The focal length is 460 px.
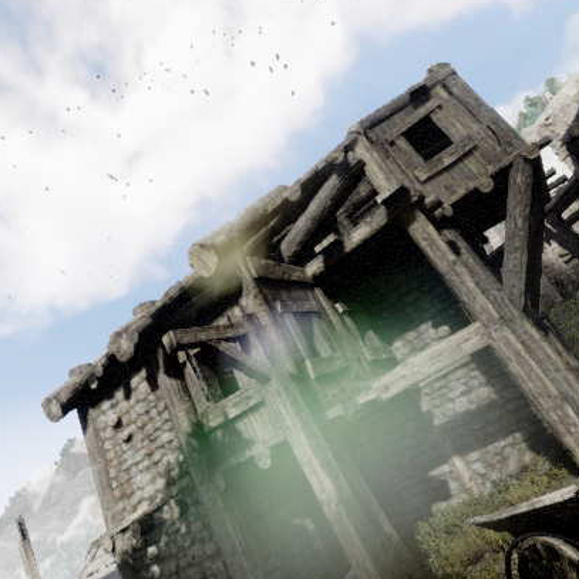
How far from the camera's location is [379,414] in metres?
11.1

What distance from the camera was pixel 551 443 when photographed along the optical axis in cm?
893

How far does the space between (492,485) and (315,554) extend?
13.5 feet

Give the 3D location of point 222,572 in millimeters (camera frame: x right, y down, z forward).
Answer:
(-1105, 4565, 7151)

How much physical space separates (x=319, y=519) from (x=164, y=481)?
661 cm

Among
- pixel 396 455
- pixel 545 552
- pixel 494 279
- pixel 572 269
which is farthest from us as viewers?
pixel 572 269

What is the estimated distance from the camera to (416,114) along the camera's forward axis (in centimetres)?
1106

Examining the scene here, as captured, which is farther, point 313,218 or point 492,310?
point 313,218

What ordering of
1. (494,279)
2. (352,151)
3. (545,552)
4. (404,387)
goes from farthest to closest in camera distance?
(494,279)
(352,151)
(404,387)
(545,552)

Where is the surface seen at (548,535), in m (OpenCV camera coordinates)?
(1.99, 1.93, 3.73)

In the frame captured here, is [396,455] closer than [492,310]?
No

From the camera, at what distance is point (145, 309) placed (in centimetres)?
849

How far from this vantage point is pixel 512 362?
25.3ft

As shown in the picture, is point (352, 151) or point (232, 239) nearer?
point (232, 239)

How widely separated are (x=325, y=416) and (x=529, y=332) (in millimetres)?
5282

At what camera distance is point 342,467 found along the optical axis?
642 centimetres

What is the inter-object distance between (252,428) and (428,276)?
18.6 ft

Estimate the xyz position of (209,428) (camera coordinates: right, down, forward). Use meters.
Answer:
(-1.40, 2.40, 7.63)

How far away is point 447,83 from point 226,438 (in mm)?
9092

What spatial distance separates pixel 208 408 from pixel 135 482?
2.35 metres

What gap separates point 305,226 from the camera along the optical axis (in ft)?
31.7

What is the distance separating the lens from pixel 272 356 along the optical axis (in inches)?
229

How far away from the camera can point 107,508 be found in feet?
28.0
